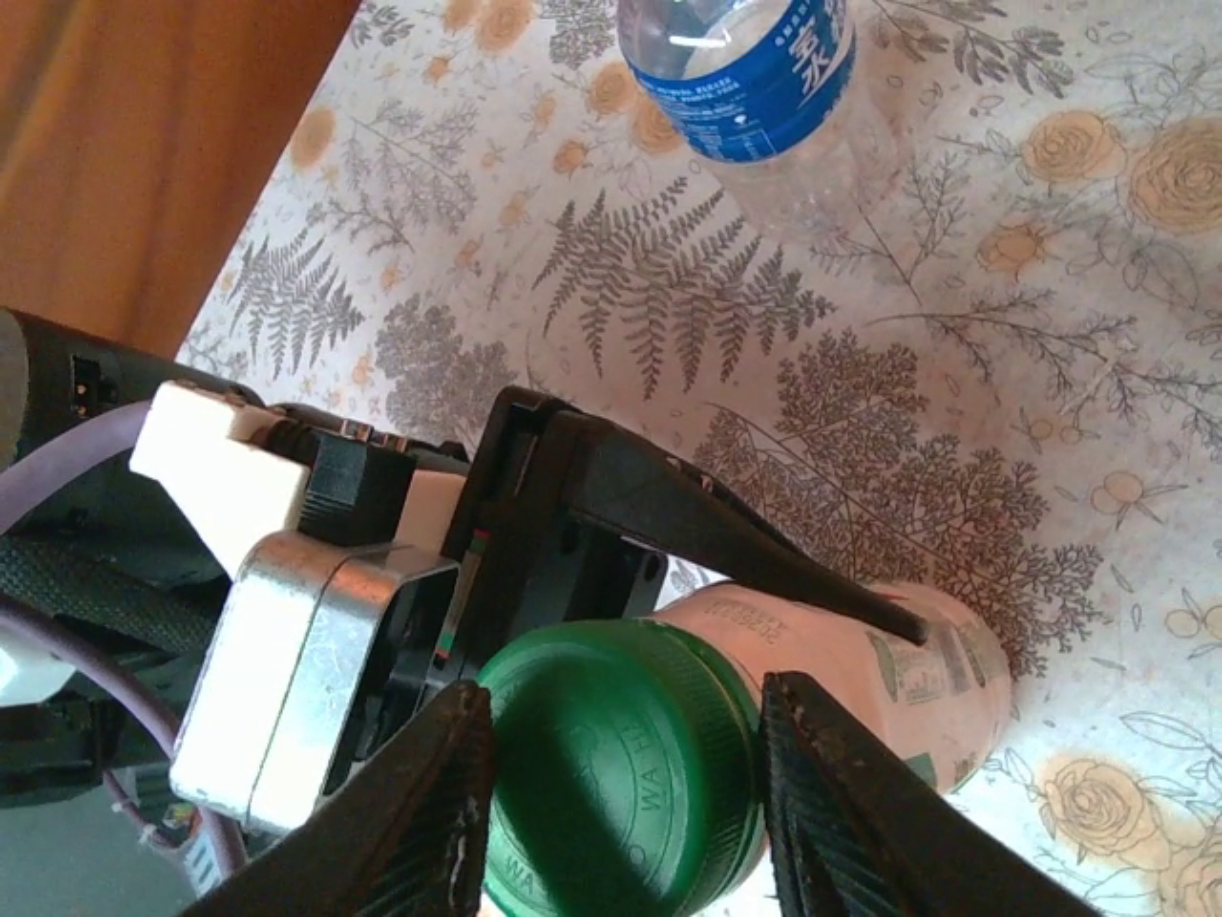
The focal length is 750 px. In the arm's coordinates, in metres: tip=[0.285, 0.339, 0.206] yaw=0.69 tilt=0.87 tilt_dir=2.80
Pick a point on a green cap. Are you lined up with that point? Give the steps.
Green cap: at (625, 801)
Going straight down, the gripper lands at: (629, 714)
Offset right in the picture ≈ 0.003 m
Offset up in the picture ≈ -0.009 m
Picture right, in the arm's axes = (cos(yaw), sin(yaw)) = (cos(0.69), sin(0.69)) = (0.771, 0.637)
Picture up, in the arm's axes = (-sin(yaw), cos(yaw)) = (-0.637, 0.771)
Move = offset right * picture right + offset up * picture up = 0.003 * (0.771, 0.637) + (-0.009) * (-0.637, 0.771) = (0.008, -0.005) m
Target = tip + move = (0.285, 0.339) + (0.008, -0.005) = (0.293, 0.334) m
Length of the move = sqrt(0.008^2 + (-0.005)^2) = 0.009 m
Lined up (within 0.02 m)? 0.009 < 0.02, so yes
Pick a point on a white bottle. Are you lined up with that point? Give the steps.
White bottle: at (936, 698)
Going straight down, the gripper lands at: (629, 714)
Offset right in the picture ≈ 0.023 m
Offset up in the picture ≈ -0.002 m
Picture right, in the arm's axes = (cos(yaw), sin(yaw)) = (cos(0.69), sin(0.69)) = (0.771, 0.637)
Picture up, in the arm's axes = (-sin(yaw), cos(yaw)) = (-0.637, 0.771)
Move = offset right * picture right + offset up * picture up = 0.023 * (0.771, 0.637) + (-0.002) * (-0.637, 0.771) = (0.019, 0.013) m
Target = tip + move = (0.285, 0.339) + (0.019, 0.013) = (0.304, 0.352) m
Length of the move = sqrt(0.019^2 + 0.013^2) = 0.023 m
Lined up (within 0.02 m)? 0.023 >= 0.02, so no
